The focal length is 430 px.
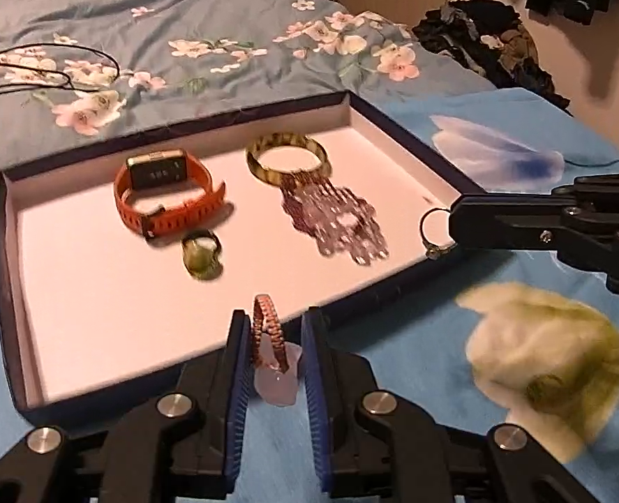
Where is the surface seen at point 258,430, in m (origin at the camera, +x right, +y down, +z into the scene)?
(-0.021, 0.081, 0.180)

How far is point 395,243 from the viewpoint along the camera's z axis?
0.28m

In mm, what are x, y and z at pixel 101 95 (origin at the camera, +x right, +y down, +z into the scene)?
(-304, -226, 549)

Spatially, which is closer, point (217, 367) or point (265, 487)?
point (217, 367)

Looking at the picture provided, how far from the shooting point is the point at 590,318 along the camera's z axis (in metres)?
0.24

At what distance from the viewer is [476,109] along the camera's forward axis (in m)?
0.45

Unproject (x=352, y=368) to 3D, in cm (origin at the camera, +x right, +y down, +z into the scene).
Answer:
(1.0, 2.8, 10.0)

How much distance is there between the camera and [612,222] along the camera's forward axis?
11.9cm

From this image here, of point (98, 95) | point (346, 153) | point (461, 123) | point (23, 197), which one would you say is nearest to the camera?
point (23, 197)

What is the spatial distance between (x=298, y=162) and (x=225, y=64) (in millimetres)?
506

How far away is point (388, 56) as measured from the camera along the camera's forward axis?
774 mm

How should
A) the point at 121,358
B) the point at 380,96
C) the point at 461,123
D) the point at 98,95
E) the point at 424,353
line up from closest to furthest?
the point at 121,358 < the point at 424,353 < the point at 461,123 < the point at 98,95 < the point at 380,96

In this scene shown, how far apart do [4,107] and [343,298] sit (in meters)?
0.50

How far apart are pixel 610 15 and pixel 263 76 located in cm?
135.0

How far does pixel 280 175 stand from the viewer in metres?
0.30

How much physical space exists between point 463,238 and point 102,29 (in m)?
0.99

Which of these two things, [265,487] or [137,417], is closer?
[137,417]

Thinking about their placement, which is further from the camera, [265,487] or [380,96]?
[380,96]

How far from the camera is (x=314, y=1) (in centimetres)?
97.6

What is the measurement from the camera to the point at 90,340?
197 millimetres

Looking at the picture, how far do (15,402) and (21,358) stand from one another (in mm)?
40

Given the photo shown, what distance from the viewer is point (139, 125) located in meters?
0.53

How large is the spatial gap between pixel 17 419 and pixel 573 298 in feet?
1.10
